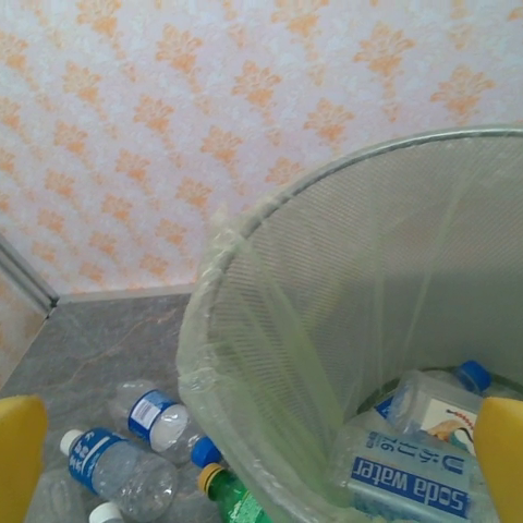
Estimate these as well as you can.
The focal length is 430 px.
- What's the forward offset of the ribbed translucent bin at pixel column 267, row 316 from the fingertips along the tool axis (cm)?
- 18.1 centimetres
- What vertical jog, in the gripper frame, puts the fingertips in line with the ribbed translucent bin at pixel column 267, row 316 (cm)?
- 9.4 centimetres down
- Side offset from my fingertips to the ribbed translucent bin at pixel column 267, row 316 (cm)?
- 0.4 centimetres to the right
